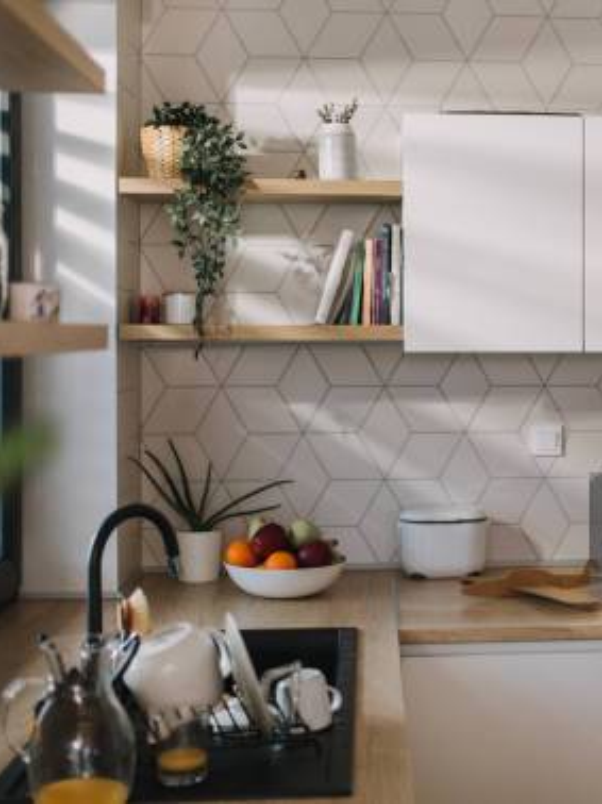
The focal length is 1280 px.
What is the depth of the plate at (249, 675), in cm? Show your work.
Edges: (224, 615), (269, 734)
True size ≈ 18.6 cm
Size in the image = sqrt((269 - 224)^2 + (734 - 615)^2) = 127 px
Distance = focal length * true size / size in the image = 1280 * 18.6 / 127 = 187.5 cm
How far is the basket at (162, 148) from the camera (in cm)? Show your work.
Edges: (162, 125), (162, 179)
True size ≈ 12.9 cm
Size in the image = 179 - 125 = 54 px
Distance = focal length * true size / size in the image = 1280 * 12.9 / 54 = 305.8 cm
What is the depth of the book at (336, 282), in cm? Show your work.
Edges: (349, 229), (320, 324)
True size ≈ 24.0 cm
Size in the image = sqrt((349 - 320)^2 + (324 - 229)^2) = 99 px
Distance = focal length * true size / size in the image = 1280 * 24.0 / 99 = 310.3 cm
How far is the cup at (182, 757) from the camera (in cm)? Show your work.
Edges: (183, 721), (183, 787)
True size ≈ 8.9 cm
Size in the image = 787 - 721 = 66 px
Distance = focal length * true size / size in the image = 1280 * 8.9 / 66 = 172.6 cm
